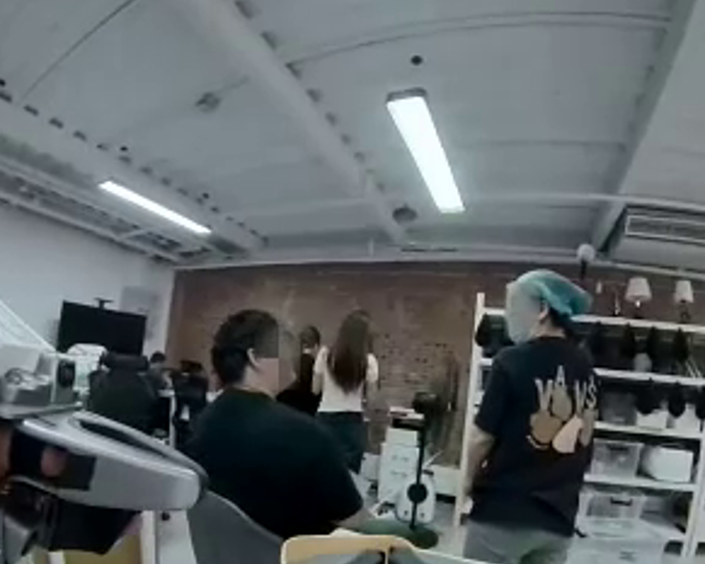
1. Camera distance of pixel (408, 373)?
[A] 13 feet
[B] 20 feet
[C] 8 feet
[A]
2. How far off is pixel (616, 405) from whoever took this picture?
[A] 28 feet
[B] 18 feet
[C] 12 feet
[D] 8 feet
[D]
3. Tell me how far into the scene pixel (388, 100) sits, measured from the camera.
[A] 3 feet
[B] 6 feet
[B]
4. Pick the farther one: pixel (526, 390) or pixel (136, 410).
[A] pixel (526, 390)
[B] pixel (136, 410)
[B]
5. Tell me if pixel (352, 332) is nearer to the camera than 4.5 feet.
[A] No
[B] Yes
[A]
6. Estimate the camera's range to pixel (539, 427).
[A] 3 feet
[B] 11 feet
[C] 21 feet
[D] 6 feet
[A]
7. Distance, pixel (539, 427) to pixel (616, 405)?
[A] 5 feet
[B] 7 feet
[B]
